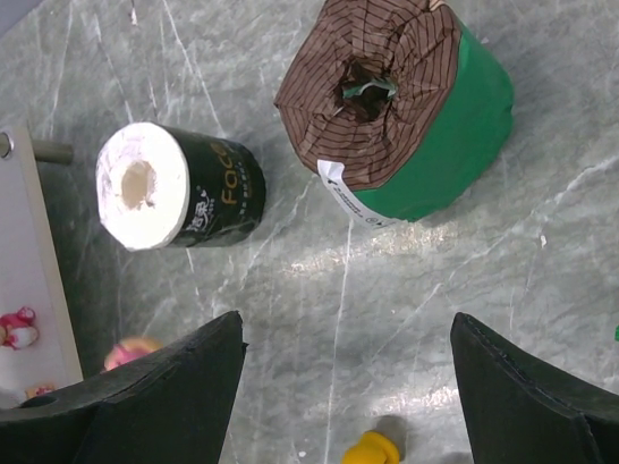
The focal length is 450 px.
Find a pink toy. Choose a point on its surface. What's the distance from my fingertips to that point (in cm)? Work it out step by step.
Where the fingertips would meet: pixel (346, 324), depth ≈ 14.9 cm
Pink toy: pixel (11, 330), depth ≈ 46.5 cm
Forward = object depth - fingertip depth = 46.5 - 14.9 = 31.6 cm
Right of the fingertips ≈ -36.4 cm
Down from the fingertips ≈ 4.7 cm
Total distance = sqrt(forward^2 + right^2 + down^2) = sqrt(31.6^2 + (-36.4)^2 + 4.7^2) = 48.4 cm
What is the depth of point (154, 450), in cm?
8.7
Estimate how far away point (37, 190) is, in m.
0.484
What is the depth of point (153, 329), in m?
0.500
